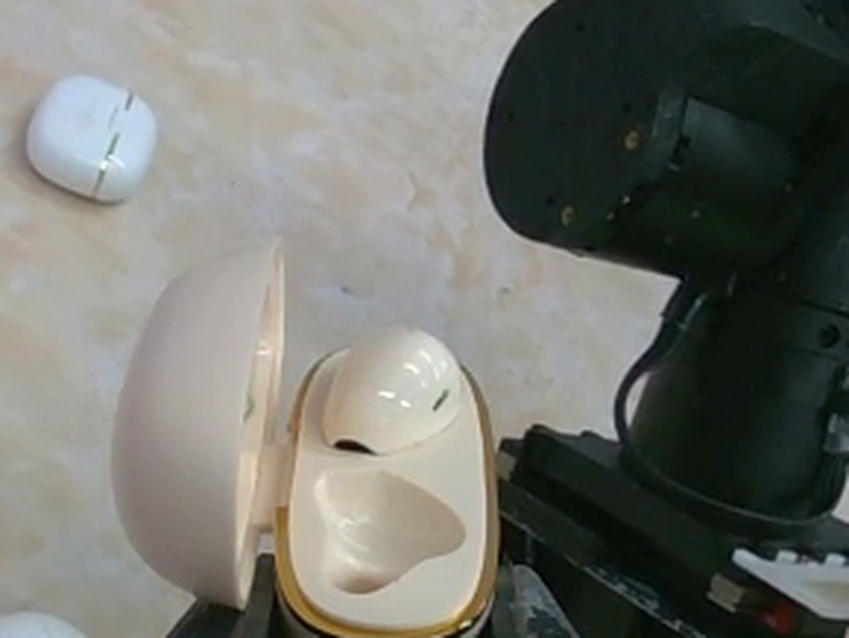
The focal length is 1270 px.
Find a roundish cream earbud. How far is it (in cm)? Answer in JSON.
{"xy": [396, 393], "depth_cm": 13.5}
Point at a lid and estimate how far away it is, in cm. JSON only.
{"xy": [197, 393], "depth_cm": 12.3}
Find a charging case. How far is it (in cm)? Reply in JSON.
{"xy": [232, 472], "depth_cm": 11.9}
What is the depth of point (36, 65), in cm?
50.6
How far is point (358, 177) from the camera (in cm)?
55.9
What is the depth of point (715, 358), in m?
0.314
